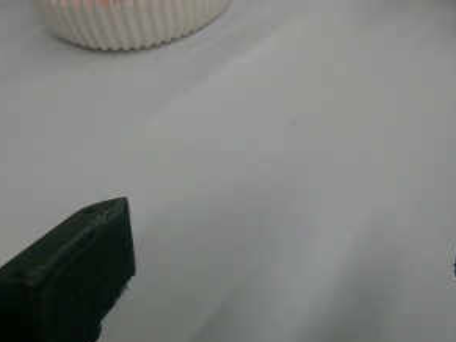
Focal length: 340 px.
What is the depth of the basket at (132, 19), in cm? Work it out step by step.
True span: about 10.4 cm
Edge pixels: (46, 25), (204, 25)
Span in the image = 204 - 46 = 158 px
Depth = focal length * true span / span in the image = 340 * 10.4 / 158 = 22.4 cm
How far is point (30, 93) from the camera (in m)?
0.203
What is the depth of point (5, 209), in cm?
15.5
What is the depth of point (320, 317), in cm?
13.2
